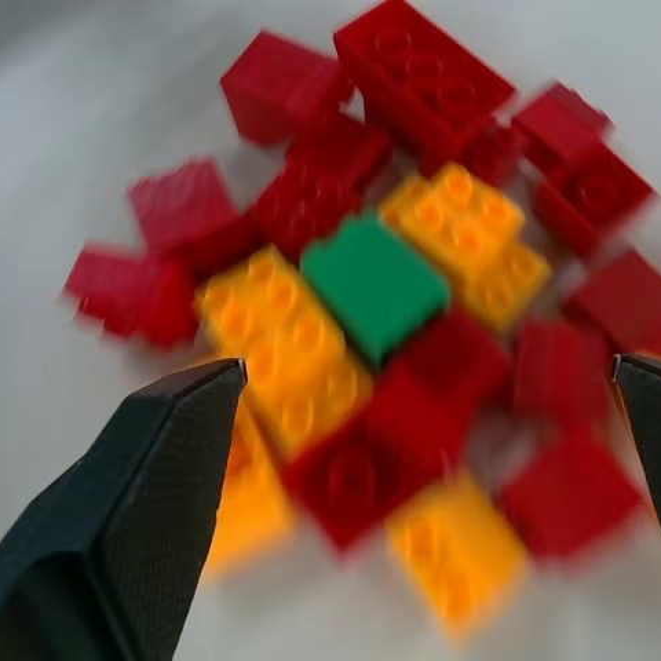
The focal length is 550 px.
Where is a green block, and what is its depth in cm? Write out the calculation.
Pixel: (375, 287)
Edges: (331, 237), (416, 331)
Apparent size = sqrt((416 - 331)**2 + (331 - 237)**2) = 127 px
Real size ~ 4.0 cm
Distance from the camera = focal length * real size / apparent size = 550 * 4.0 / 127 = 17.3 cm
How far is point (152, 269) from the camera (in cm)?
16.7
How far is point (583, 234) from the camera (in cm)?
18.4
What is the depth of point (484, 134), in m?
0.193
